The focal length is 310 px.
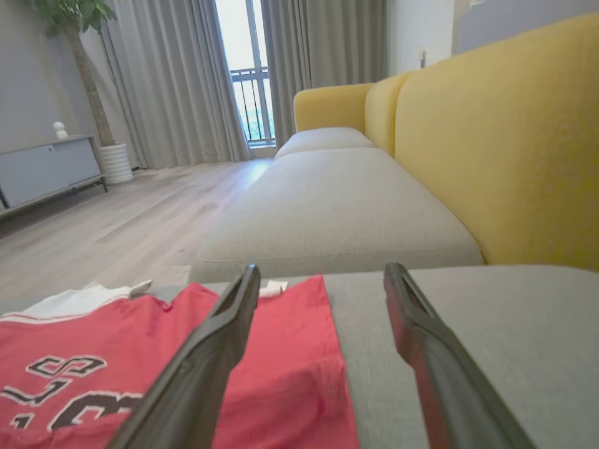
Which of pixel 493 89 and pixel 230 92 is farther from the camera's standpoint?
pixel 230 92

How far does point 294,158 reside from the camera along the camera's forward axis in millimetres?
1340

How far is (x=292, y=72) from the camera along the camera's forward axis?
3339 millimetres

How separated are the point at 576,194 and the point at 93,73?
3977 mm

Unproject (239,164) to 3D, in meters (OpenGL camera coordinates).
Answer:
(-0.636, 0.636, -3.416)

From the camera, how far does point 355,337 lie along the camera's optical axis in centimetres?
27.0

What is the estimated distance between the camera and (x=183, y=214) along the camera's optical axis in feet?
6.473

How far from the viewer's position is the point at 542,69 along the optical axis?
42.9cm

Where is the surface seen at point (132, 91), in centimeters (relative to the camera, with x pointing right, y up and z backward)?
(-181.6, 144.2, -354.1)

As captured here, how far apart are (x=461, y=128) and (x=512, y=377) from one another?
0.602 meters

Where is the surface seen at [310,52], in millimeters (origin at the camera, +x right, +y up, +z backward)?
(117, 1755, -3256)

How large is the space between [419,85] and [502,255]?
2.569 feet

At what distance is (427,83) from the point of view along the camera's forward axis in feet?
3.273

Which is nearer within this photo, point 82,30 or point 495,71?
point 495,71

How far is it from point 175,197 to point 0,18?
183.8 cm

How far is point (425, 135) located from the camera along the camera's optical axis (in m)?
0.956

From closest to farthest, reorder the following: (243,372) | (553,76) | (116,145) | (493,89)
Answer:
(243,372) → (553,76) → (493,89) → (116,145)

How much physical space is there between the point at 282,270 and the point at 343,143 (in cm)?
129.6

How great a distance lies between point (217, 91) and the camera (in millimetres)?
3496

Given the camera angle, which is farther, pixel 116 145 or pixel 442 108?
pixel 116 145

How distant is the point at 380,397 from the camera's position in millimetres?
207

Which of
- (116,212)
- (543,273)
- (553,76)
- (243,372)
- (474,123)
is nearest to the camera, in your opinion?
(243,372)

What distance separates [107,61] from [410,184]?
12.706 ft
